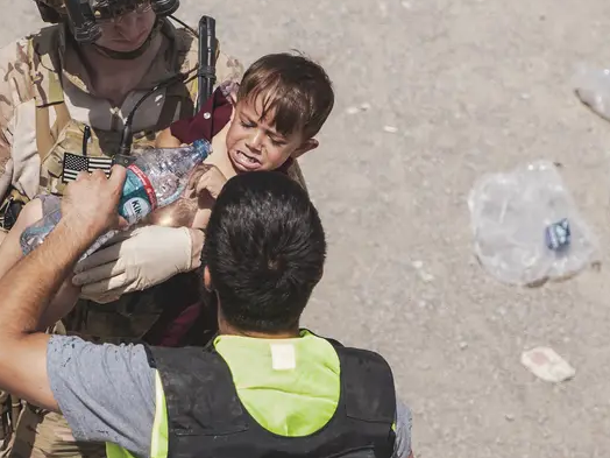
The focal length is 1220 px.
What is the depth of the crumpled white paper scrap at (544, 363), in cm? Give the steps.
Edge pixels: (528, 349), (566, 381)
Physical size: about 21.7 cm
Apparent size = sqrt((566 - 528)^2 + (381 - 349)^2) = 50 px
Depth = focal length * physical size / apparent size = 1220 * 21.7 / 50 = 529.5 cm
